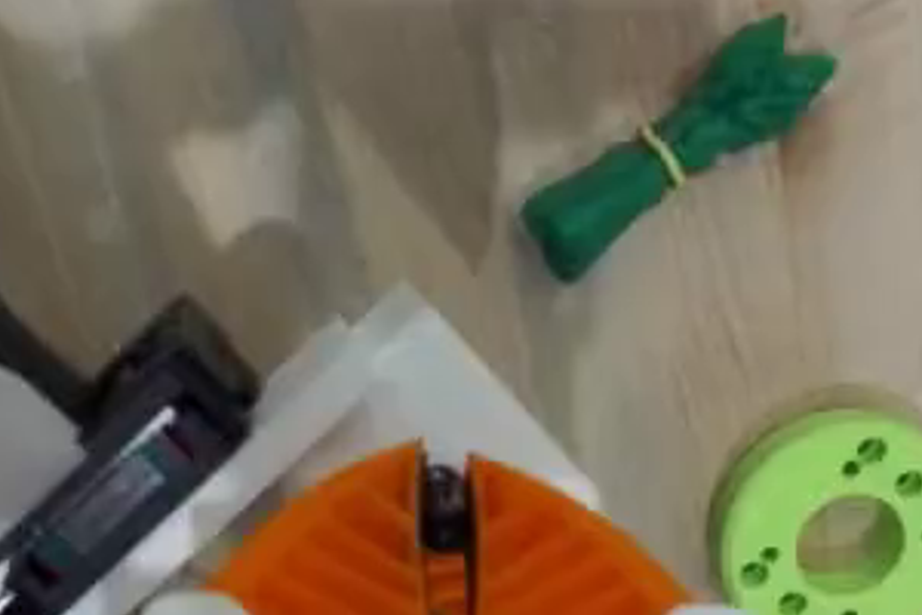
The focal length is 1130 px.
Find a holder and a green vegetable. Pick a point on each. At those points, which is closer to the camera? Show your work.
Holder: at (93, 536), depth ≈ 18.8 cm
Green vegetable: at (677, 130), depth ≈ 34.2 cm
Depths: 18.8 < 34.2
Closer to the camera: holder
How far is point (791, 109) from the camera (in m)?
0.333
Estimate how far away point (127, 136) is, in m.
0.350
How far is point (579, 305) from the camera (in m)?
0.378
